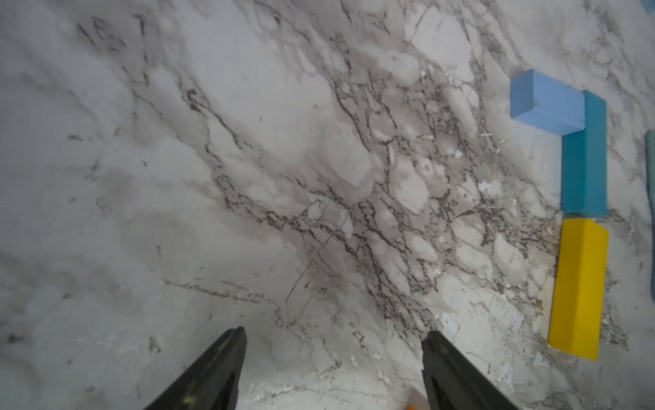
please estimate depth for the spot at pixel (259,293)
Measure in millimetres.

Roughly 106 millimetres from the viewpoint.

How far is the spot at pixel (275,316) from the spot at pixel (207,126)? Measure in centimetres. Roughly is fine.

About 9 centimetres apart.

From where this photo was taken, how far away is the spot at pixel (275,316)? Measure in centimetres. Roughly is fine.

About 11 centimetres from the camera.

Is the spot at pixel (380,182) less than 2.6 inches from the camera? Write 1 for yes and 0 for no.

0

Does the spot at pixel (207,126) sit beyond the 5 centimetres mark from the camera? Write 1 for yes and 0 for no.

1

